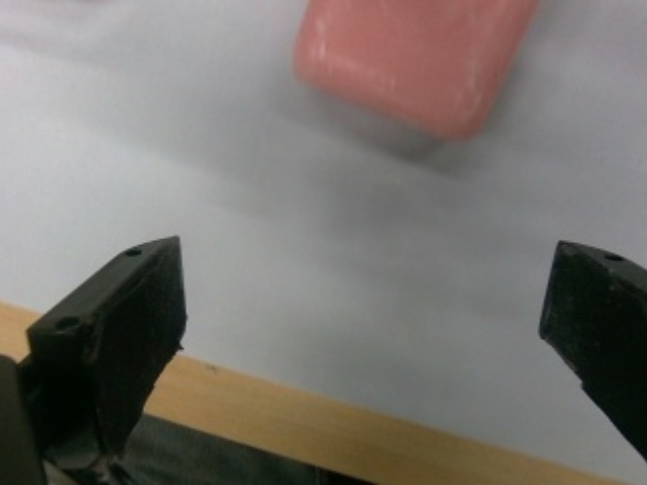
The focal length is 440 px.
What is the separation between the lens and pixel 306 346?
0.16 metres

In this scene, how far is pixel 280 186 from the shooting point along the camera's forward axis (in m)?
0.15

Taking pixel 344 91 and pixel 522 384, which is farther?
pixel 522 384

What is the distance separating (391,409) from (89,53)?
16.3cm

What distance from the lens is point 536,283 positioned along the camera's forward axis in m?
0.15

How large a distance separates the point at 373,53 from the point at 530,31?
0.06 metres

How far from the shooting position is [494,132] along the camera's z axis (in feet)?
0.45

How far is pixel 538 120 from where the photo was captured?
0.14 meters

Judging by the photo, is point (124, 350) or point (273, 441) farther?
point (273, 441)

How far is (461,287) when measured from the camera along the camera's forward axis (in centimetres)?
15.1

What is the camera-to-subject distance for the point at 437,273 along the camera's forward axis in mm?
151

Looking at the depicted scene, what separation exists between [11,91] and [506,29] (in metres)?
0.16

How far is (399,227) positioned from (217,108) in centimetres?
7.2

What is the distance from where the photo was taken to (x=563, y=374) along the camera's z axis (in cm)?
15.5

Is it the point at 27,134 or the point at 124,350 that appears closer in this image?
the point at 124,350

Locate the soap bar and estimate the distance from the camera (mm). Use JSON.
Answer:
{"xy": [417, 55], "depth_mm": 107}

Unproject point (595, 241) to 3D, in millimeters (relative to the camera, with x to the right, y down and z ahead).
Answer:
(89, 0, 144)

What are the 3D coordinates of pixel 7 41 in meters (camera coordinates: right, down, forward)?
(-0.105, -0.067, 0.144)
